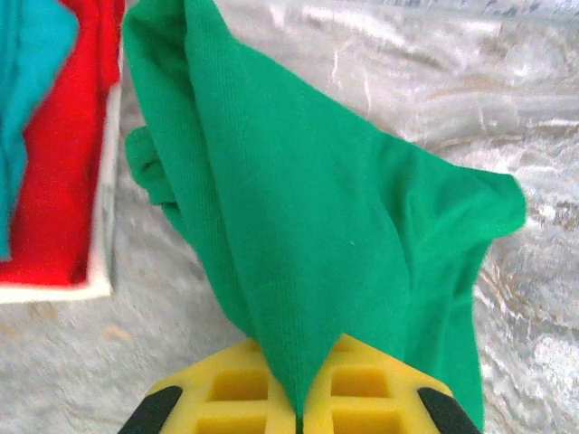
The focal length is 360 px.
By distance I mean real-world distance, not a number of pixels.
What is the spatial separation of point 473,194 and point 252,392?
0.233 m

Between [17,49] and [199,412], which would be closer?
[199,412]

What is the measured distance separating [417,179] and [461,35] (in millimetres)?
180

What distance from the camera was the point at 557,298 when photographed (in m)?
0.278

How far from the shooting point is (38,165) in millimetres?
185

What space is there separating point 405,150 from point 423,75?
9.2 centimetres

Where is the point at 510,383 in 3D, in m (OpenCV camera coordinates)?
(0.155, 0.119, 0.251)

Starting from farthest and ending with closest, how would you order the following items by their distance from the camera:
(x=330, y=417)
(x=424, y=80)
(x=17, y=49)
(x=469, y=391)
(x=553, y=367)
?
(x=424, y=80) → (x=553, y=367) → (x=469, y=391) → (x=17, y=49) → (x=330, y=417)

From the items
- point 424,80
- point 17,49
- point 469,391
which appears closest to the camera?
point 17,49

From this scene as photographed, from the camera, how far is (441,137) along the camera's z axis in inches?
11.51

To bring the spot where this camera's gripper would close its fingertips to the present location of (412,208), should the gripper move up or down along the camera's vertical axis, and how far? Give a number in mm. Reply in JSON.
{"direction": "up", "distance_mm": 41}

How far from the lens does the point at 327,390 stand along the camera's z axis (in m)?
0.063

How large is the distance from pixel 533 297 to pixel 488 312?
4.4 centimetres

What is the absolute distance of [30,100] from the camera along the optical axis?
0.603ft

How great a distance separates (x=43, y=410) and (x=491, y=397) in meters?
0.280

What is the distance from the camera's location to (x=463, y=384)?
0.238m

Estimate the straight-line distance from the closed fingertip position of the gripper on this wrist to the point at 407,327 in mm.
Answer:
162

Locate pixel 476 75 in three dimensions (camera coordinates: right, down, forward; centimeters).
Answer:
(16.5, -12.9, 31.8)

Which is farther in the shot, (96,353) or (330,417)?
(96,353)

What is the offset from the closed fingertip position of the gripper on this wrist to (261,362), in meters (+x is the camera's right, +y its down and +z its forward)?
(-0.008, -0.005, -0.021)

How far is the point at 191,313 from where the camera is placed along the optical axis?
21.8cm

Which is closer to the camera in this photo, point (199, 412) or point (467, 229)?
point (199, 412)

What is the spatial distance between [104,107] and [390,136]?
19.5 cm

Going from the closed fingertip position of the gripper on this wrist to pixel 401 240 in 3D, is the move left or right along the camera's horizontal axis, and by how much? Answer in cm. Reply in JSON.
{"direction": "right", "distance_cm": 6.9}

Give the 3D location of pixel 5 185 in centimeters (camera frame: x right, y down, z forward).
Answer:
(-14.0, -1.6, 17.1)

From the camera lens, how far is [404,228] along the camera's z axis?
0.231 metres

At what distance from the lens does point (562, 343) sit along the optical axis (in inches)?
10.58
